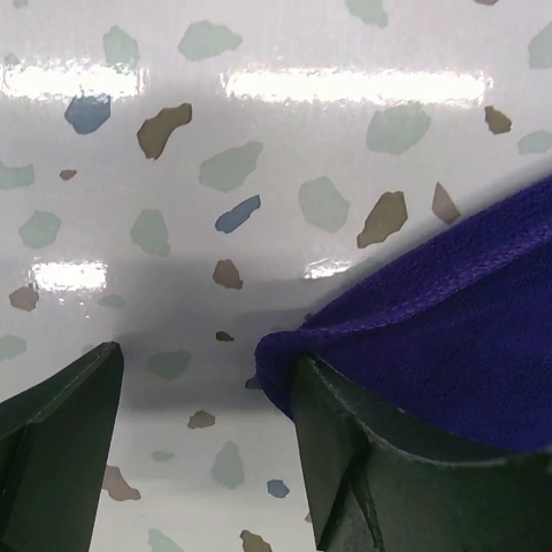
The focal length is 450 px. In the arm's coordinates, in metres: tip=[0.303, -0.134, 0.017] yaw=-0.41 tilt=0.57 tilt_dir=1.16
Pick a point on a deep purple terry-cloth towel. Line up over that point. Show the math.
Deep purple terry-cloth towel: at (467, 332)
Where the gripper would land: (204, 347)
Error right in the picture ≈ 0.088 m
Error up in the picture ≈ 0.006 m
Picture right, in the arm's axes = (cos(yaw), sin(yaw)) = (cos(-0.41), sin(-0.41)) = (0.917, -0.399)
Picture up, in the arm's axes = (-sin(yaw), cos(yaw)) = (0.399, 0.917)
Move = error right · picture right + error up · picture up = 0.088 · (0.917, -0.399) + 0.006 · (0.399, 0.917) = (0.083, -0.030) m
Target = tip + move = (0.303, -0.134) + (0.083, -0.030) = (0.386, -0.164) m
Length of the move = √(0.083² + (-0.030)²) = 0.088 m
Lined up already (within 0.02 m)? 0.088 ≥ 0.02, so no
